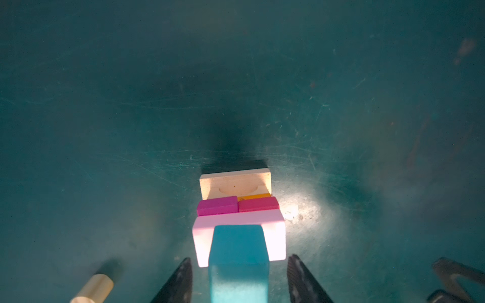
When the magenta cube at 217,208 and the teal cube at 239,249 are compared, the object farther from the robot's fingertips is the magenta cube.
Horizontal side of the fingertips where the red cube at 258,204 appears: right
